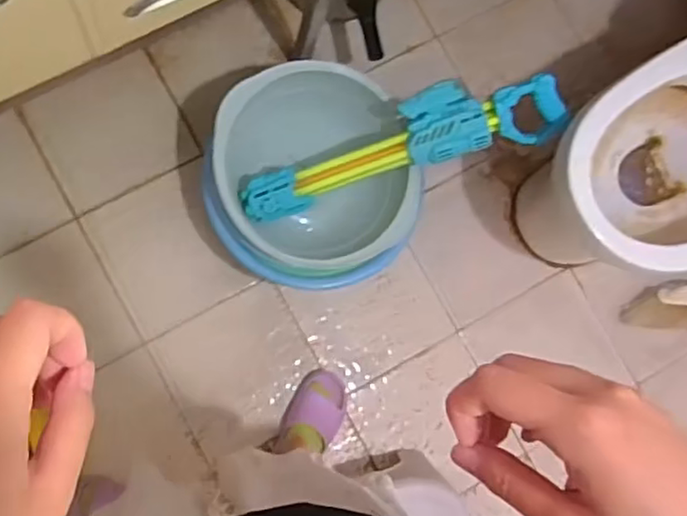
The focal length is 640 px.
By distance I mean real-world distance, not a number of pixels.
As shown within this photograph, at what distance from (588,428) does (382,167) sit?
93.4 centimetres

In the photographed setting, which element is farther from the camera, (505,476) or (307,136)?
(307,136)

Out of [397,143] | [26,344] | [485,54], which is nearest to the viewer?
[26,344]

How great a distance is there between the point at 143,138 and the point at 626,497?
118.5cm

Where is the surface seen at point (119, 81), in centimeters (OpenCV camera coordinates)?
(-44.8, -35.0, 125.3)

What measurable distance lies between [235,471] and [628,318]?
96.8 centimetres

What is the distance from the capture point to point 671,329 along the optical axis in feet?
4.85

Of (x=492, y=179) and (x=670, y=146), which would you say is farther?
(x=492, y=179)

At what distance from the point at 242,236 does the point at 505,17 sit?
0.70 m

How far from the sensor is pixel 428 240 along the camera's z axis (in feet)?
4.70

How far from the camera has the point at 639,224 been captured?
1262 millimetres

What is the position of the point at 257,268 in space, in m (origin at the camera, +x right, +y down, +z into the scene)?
(-0.163, 0.020, 1.182)

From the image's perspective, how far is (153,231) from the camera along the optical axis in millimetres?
1262

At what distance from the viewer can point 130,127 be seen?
126.4 cm

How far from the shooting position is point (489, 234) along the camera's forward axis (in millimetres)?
1409

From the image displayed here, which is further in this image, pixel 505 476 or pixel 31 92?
pixel 31 92

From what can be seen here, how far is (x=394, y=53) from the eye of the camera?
55.39 inches

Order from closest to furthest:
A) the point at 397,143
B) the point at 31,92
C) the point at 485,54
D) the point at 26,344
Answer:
the point at 26,344 < the point at 31,92 < the point at 397,143 < the point at 485,54

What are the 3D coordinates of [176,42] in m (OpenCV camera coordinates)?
(-0.343, -0.438, 1.301)

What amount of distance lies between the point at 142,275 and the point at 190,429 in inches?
12.47

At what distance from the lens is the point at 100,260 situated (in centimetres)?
123.7

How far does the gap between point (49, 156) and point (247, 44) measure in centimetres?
46.4

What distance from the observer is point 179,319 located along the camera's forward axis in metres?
1.24
